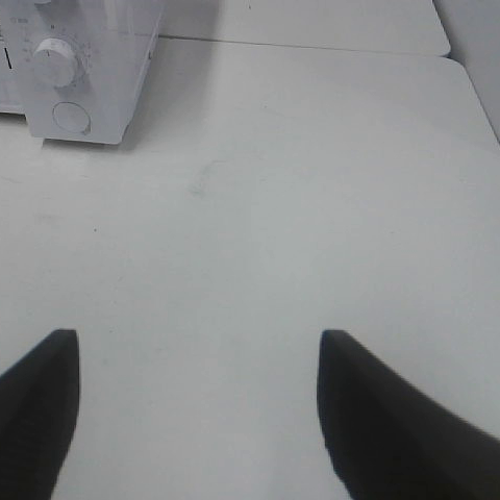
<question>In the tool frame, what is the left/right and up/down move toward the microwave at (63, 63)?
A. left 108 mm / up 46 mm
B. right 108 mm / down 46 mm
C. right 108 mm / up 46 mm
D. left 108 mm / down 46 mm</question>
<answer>A</answer>
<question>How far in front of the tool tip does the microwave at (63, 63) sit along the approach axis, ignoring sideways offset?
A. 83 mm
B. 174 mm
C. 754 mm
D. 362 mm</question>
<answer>D</answer>
